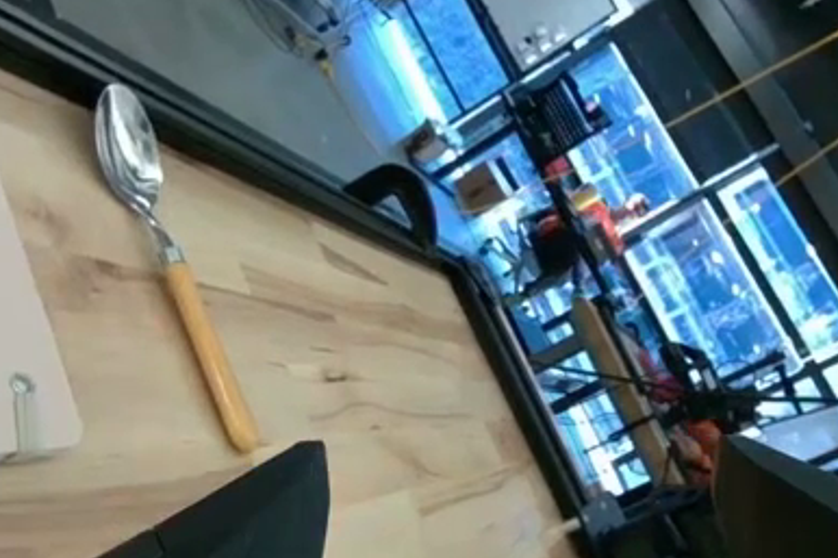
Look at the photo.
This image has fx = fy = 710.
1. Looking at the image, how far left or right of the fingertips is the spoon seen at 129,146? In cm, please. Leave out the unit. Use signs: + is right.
-17.0
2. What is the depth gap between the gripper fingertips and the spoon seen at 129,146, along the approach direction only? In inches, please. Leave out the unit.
10.0
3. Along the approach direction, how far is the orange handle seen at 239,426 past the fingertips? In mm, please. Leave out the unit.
201
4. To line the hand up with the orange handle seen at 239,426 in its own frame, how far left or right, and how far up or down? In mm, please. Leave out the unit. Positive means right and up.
[-112, -92]
